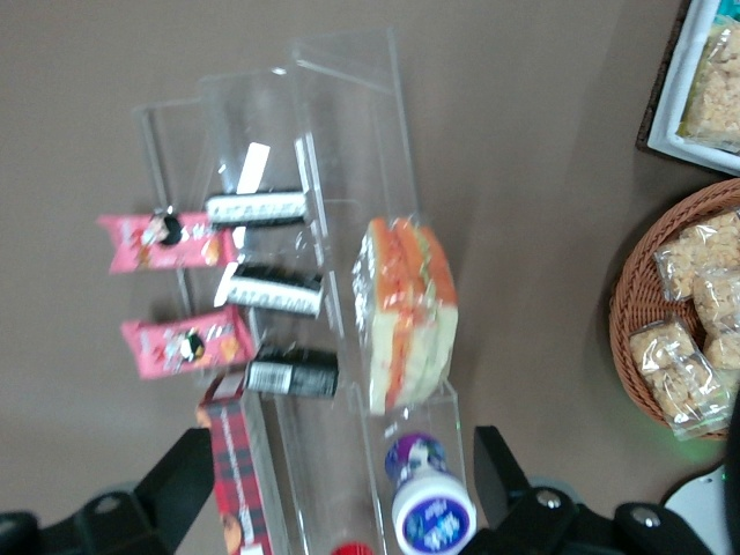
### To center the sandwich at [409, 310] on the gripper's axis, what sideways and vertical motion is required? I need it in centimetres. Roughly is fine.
right by 3 centimetres, then up by 2 centimetres

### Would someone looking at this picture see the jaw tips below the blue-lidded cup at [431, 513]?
no

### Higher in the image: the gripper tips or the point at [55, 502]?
the gripper tips

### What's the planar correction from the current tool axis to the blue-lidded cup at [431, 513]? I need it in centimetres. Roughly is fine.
right by 5 centimetres, then down by 12 centimetres

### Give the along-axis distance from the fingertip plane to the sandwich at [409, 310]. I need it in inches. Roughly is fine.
around 4 inches

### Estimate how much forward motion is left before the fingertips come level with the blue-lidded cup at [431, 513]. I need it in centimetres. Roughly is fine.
around 12 centimetres

